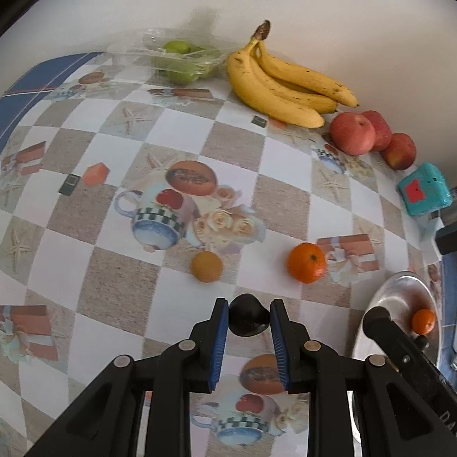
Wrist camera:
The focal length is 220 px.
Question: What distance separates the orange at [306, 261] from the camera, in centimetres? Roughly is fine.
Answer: 18 cm

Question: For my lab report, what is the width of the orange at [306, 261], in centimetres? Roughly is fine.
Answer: 4 cm

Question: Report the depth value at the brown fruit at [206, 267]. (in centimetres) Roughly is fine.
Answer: 17 cm

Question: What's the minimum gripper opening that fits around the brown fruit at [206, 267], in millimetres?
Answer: 25 mm

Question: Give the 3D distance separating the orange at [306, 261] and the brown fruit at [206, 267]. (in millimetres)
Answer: 85 mm

